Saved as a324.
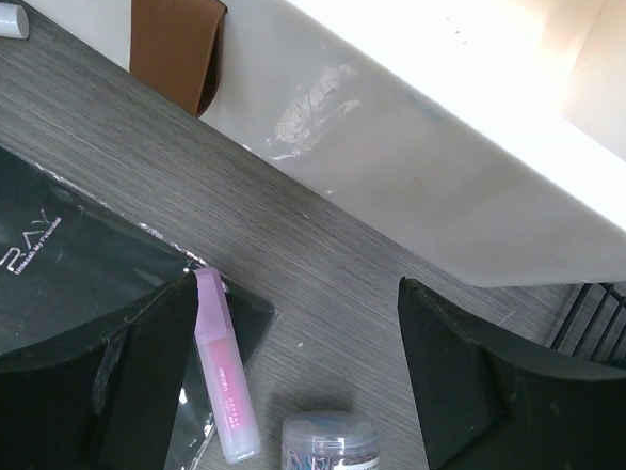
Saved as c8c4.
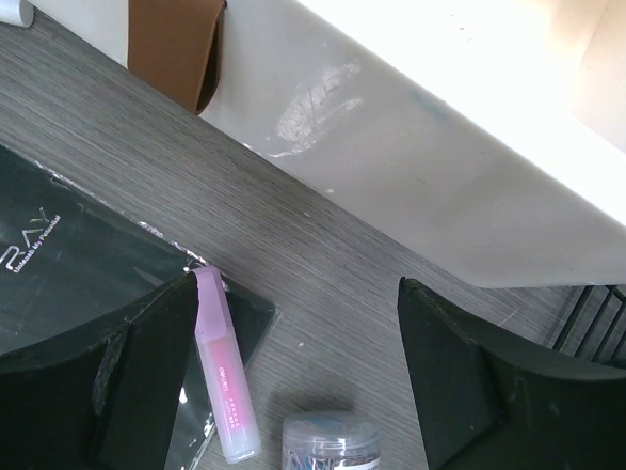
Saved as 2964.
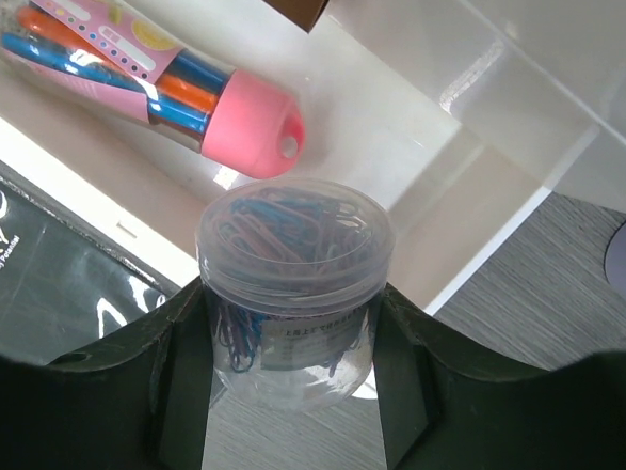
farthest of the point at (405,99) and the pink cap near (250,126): the point at (405,99)
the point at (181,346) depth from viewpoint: 0.094 m
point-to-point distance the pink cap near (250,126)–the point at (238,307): 0.090 m
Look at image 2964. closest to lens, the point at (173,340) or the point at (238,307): the point at (173,340)
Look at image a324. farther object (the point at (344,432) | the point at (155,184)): the point at (155,184)
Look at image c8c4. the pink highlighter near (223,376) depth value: 0.249 m
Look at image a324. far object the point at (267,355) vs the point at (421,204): the point at (267,355)
